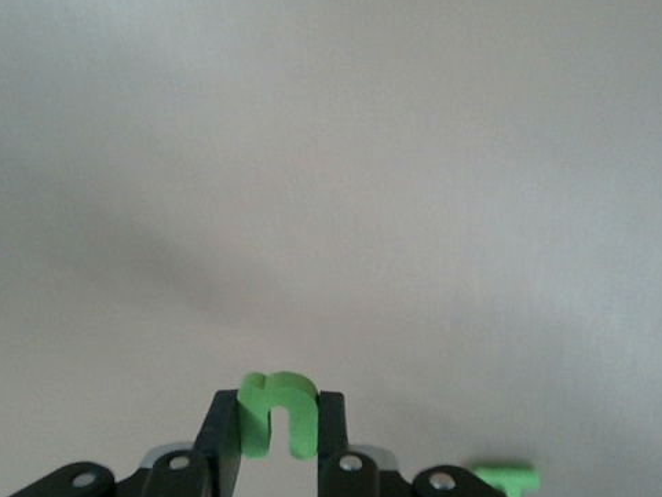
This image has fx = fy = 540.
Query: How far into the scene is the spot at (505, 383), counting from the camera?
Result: 25.8 cm
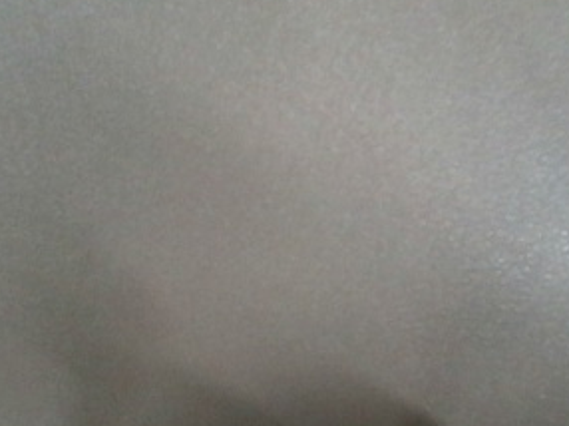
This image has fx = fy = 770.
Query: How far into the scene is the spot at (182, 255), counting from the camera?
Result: 14.4 cm
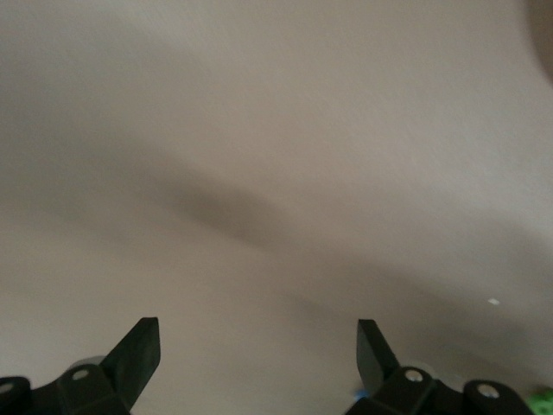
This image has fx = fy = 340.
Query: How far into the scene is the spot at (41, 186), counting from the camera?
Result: 23.4 cm
